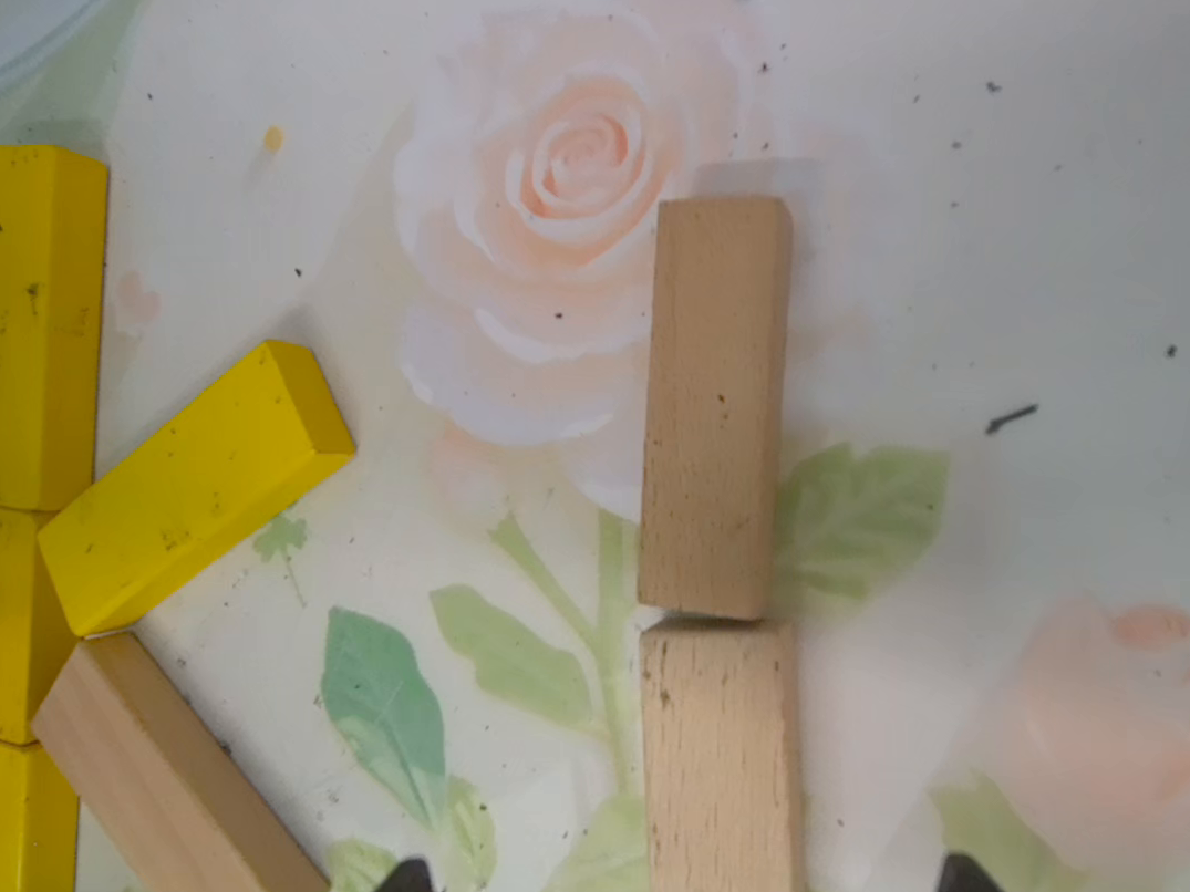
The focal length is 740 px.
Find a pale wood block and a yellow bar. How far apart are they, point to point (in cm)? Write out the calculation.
Pale wood block: pixel (720, 672), depth ≈ 14.6 cm
Yellow bar: pixel (41, 188), depth ≈ 19.3 cm
Gap in the image plane ≈ 20.3 cm
Depth gap = 19.3 - 14.6 = 4.7 cm
Straight-line distance = √(gap in the image plane² + depth gap²) = √(20.3² + 4.7²) = 20.8 cm
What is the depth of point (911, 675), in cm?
14.7
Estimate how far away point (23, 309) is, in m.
0.196
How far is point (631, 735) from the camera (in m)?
0.163
